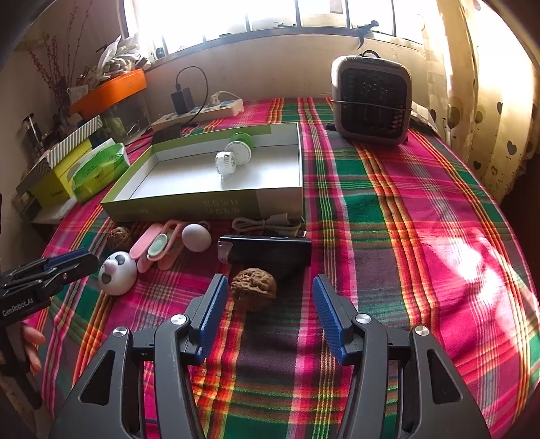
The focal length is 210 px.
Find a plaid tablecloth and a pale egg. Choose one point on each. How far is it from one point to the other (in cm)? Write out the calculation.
Plaid tablecloth: pixel (405, 209), depth ≈ 17.5 cm
Pale egg: pixel (196, 237), depth ≈ 16.3 cm
Gap across the image ≈ 19.7 cm
Depth gap = 17.5 - 16.3 = 1.2 cm
Distance = √(gap across the image² + depth gap²) = √(19.7² + 1.2²) = 19.7 cm
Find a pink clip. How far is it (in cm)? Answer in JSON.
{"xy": [155, 248], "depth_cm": 15.5}
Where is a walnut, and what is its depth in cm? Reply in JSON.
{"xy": [254, 287], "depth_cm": 12.4}
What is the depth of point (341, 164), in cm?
23.8
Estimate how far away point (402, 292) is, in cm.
12.4
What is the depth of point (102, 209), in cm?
25.5
